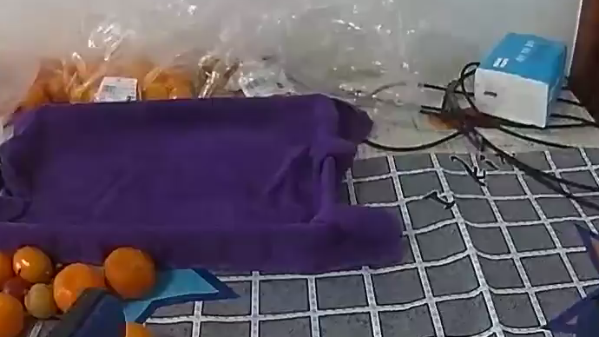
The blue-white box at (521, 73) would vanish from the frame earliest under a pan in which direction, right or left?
Left.
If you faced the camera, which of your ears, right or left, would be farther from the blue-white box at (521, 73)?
Right.
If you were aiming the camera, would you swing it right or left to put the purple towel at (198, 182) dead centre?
Left.
